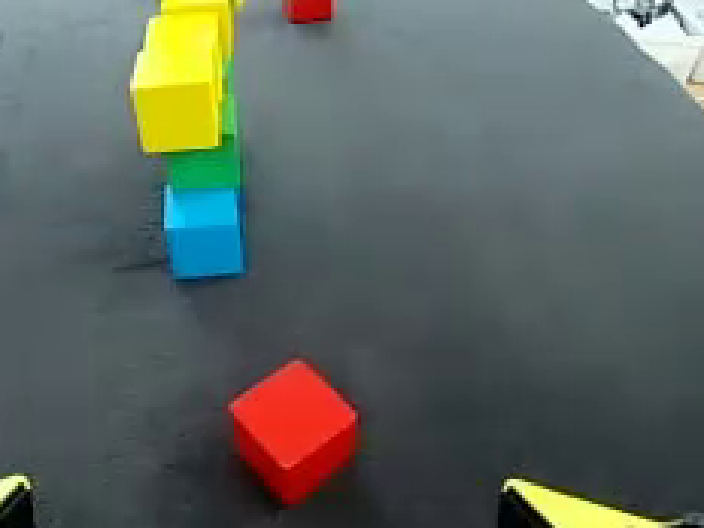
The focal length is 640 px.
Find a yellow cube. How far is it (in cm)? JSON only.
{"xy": [177, 68], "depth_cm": 23.1}
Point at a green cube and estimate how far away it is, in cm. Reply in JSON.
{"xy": [210, 168], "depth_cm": 26.4}
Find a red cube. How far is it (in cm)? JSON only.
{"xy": [298, 432], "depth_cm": 19.2}
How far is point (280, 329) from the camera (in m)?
0.26
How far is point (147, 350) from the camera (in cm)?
25.2
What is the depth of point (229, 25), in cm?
27.8
